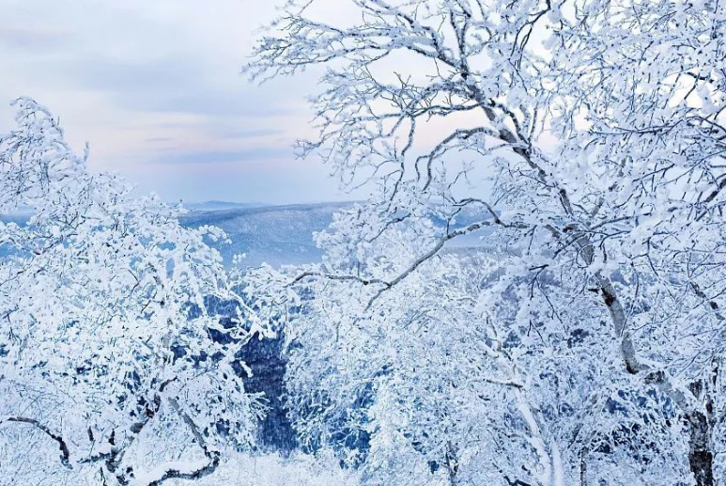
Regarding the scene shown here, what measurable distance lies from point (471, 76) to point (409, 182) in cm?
89

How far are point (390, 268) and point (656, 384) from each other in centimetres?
847

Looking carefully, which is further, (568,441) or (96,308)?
(568,441)

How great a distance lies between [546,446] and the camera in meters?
8.22

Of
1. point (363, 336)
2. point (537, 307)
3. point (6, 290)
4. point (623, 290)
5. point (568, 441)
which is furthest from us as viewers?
point (363, 336)

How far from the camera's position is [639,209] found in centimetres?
317

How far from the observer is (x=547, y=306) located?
13.7 ft

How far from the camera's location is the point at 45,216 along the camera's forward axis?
6.90m

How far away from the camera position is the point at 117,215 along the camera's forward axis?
7052mm

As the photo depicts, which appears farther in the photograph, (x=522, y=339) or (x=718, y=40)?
(x=522, y=339)

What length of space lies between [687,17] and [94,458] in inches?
279

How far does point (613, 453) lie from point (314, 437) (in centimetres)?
874

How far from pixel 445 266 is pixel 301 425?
6.62 m

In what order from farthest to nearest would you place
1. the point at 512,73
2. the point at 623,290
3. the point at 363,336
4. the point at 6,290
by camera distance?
the point at 363,336 > the point at 623,290 > the point at 6,290 > the point at 512,73

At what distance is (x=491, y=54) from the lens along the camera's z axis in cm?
318

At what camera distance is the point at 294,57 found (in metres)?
4.28

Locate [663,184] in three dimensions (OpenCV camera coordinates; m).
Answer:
(1.48, -0.29, 2.87)

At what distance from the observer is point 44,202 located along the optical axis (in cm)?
687

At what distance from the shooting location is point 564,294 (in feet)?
16.9

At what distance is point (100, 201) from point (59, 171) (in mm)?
593

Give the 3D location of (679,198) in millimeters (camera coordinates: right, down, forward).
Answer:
(1605, -224, 2959)

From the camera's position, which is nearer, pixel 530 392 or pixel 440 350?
pixel 530 392

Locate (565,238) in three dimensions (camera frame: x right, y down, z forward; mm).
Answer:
(1357, -32, 3883)
